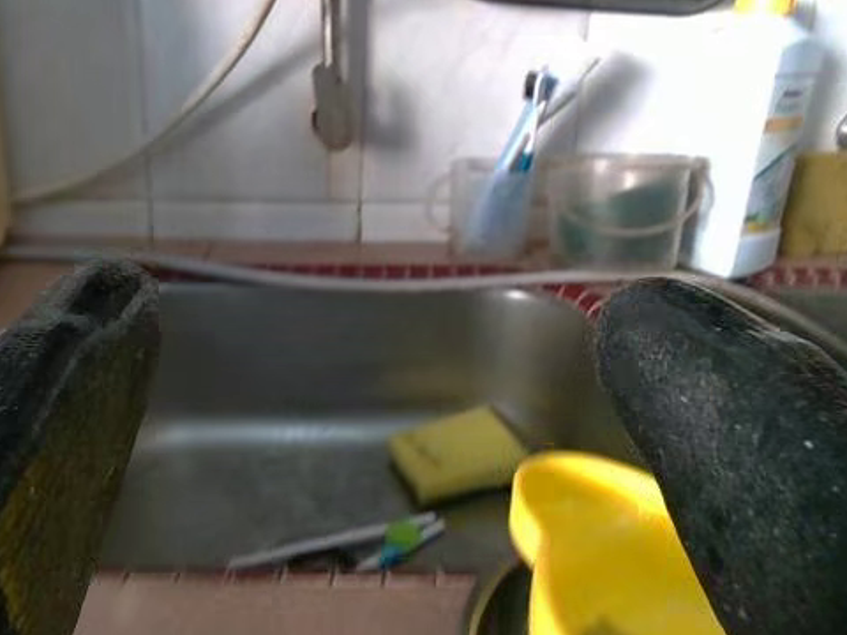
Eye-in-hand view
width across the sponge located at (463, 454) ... 64 mm
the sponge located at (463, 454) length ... 98 mm
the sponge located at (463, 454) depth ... 565 mm
